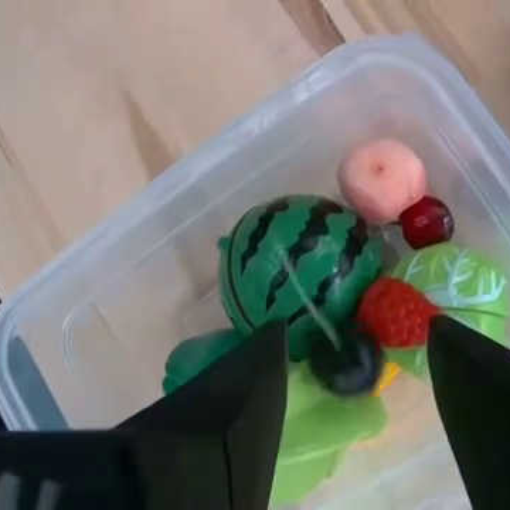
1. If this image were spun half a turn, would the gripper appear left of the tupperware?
yes
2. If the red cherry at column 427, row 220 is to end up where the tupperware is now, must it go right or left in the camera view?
left
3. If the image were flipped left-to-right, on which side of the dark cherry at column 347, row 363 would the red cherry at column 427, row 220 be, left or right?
left
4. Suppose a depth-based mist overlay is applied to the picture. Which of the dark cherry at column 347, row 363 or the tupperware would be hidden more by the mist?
the tupperware
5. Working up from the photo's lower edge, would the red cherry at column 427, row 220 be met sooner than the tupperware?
no
